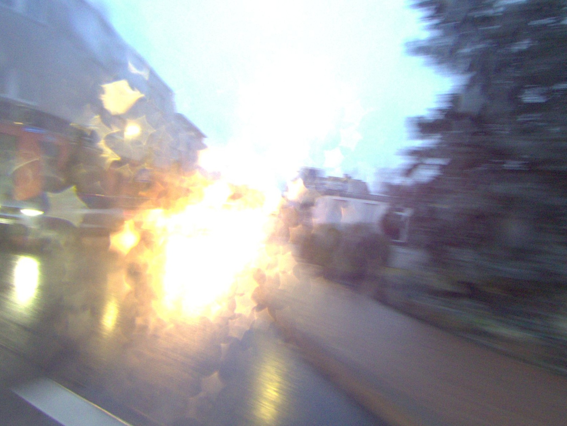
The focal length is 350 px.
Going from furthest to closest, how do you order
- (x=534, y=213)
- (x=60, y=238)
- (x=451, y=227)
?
1. (x=60, y=238)
2. (x=451, y=227)
3. (x=534, y=213)

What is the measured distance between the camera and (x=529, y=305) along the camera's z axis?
5872 millimetres

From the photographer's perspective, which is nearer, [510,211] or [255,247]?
[510,211]

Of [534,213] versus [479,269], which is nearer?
[479,269]

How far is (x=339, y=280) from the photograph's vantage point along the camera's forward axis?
8613 mm

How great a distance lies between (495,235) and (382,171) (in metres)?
2.90

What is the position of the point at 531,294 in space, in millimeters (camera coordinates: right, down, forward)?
(4391, 1392, 5963)

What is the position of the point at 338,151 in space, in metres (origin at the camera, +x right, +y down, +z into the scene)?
(2.01, -2.17, 12.73)

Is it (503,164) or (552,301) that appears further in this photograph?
(503,164)

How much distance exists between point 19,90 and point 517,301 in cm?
1936

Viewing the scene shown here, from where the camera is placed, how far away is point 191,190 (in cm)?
3931

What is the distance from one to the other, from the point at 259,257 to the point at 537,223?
327 inches

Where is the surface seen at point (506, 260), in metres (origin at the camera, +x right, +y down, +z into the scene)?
(3.77, 0.77, 5.70)

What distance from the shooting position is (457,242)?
287 inches

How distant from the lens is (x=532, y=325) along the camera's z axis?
5338 mm

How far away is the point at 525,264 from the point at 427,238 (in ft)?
5.48

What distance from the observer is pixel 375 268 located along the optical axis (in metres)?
8.87

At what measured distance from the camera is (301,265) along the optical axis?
36.2 ft

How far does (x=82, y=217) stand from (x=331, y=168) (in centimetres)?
819

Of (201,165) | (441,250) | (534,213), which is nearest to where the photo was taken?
(534,213)

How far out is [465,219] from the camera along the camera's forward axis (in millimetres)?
6192

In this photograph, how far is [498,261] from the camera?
5876 mm

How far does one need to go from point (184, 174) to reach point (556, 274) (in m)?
37.7
